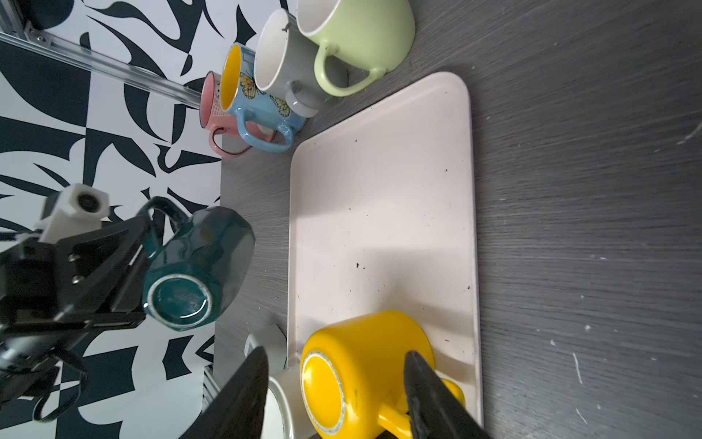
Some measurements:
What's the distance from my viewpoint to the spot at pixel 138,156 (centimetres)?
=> It's roughly 63.4 centimetres from the lens.
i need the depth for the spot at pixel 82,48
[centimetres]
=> The camera is 55.5 centimetres from the spot at pixel 82,48.
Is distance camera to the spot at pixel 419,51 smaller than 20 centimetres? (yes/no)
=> No.
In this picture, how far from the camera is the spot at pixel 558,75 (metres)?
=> It's 0.169 metres away.
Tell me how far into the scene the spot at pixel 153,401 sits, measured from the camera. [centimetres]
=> Around 63.5 centimetres.
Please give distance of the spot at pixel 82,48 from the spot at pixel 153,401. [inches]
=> roughly 31.9 inches
